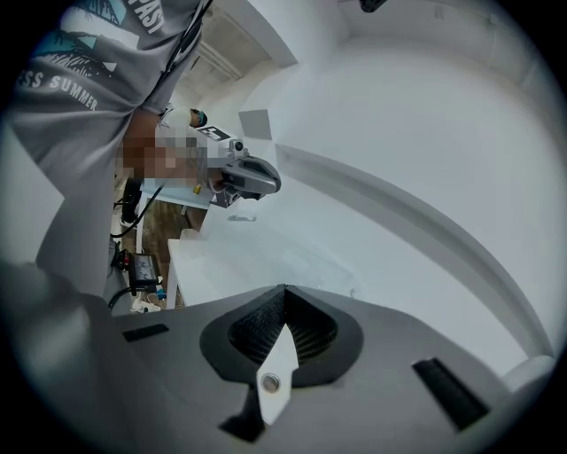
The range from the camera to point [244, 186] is 0.22 meters.
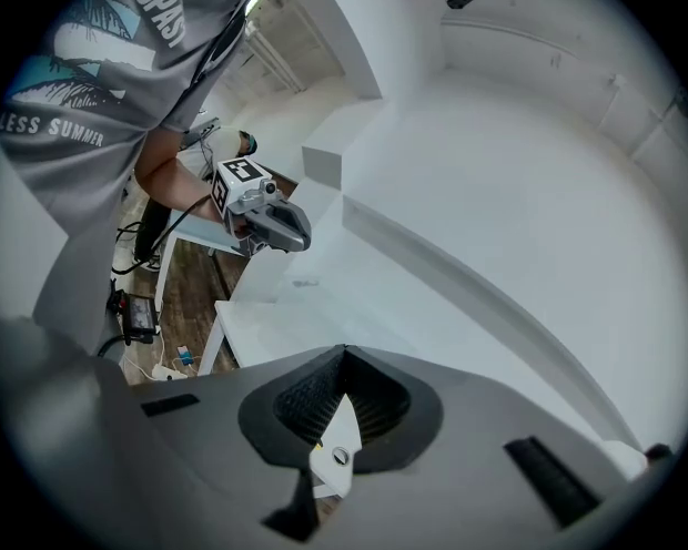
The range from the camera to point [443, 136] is 0.68 meters.
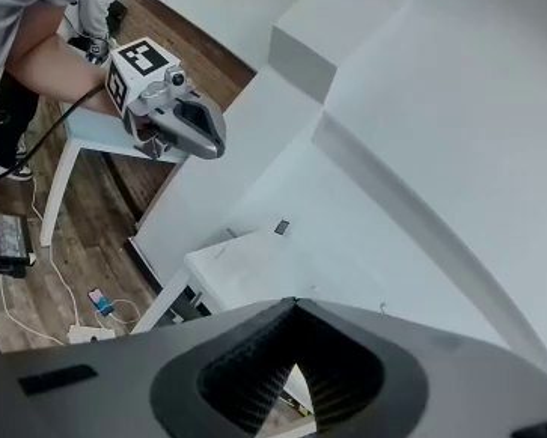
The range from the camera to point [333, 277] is 1.16 meters.
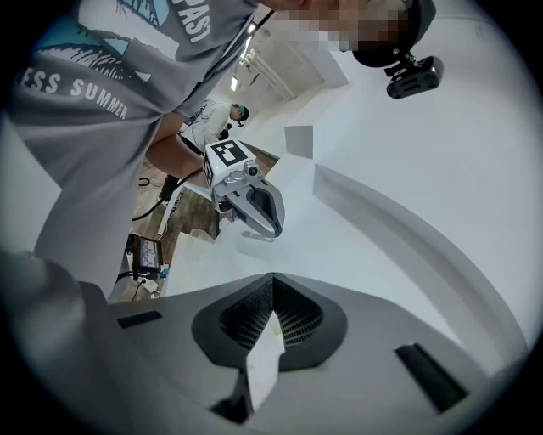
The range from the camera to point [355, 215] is 0.60 meters.
